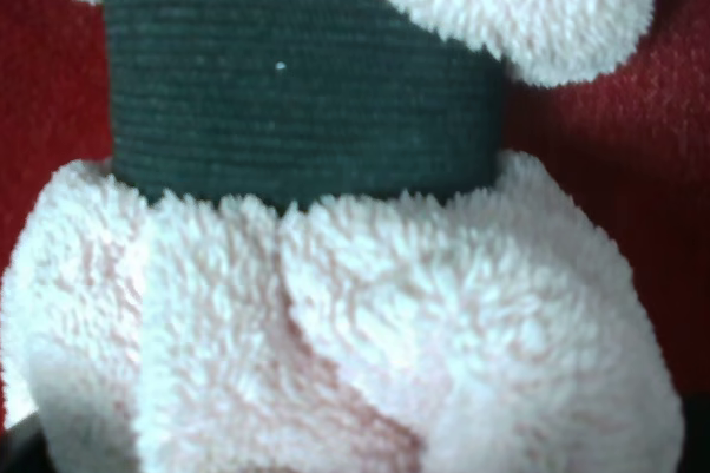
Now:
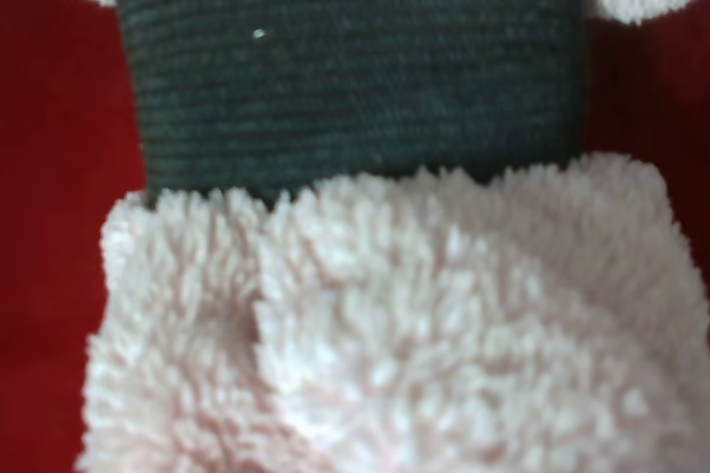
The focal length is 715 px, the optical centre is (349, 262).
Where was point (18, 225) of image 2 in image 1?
out of view
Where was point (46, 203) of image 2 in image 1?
out of view
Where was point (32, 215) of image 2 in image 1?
out of view
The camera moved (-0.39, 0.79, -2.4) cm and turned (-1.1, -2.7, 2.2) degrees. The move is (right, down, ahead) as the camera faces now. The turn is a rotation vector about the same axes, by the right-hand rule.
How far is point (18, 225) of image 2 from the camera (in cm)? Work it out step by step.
In image 1: out of view, so can't triangulate
Depth by eye ≈ 19.3 cm
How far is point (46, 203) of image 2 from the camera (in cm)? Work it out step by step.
In image 1: out of view, so can't triangulate
Depth by eye ≈ 19.1 cm
